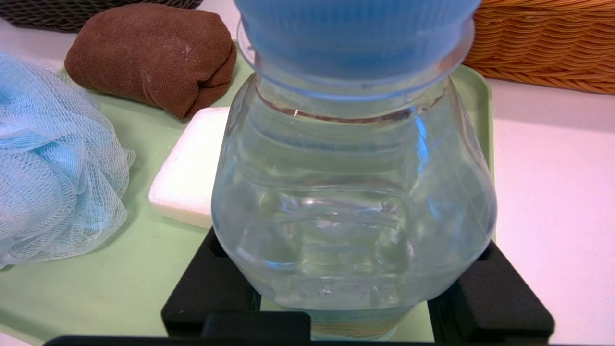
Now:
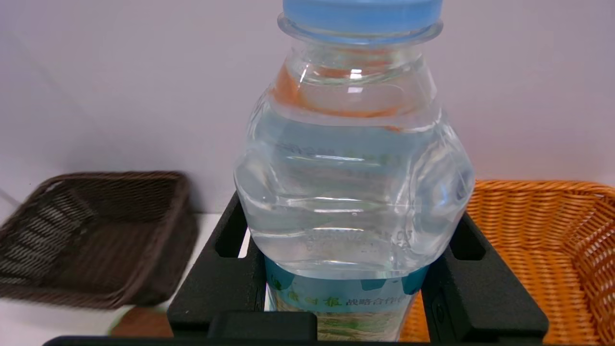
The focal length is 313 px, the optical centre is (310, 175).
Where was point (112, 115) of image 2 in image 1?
out of view
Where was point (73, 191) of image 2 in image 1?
out of view
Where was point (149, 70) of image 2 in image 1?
out of view
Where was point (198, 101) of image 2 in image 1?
out of view
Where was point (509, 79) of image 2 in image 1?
out of view
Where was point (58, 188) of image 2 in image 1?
out of view
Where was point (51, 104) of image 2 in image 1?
out of view
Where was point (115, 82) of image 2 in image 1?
out of view
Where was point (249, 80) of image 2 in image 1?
out of view
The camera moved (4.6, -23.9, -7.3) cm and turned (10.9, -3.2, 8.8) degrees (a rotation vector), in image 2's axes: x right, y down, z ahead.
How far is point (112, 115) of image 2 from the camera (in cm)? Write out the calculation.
Same point in image 1: out of view, so can't triangulate
Depth by eye ≈ 41.5 cm
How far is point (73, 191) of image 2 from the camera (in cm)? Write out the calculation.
Same point in image 1: out of view, so can't triangulate
Depth by eye ≈ 53.5 cm
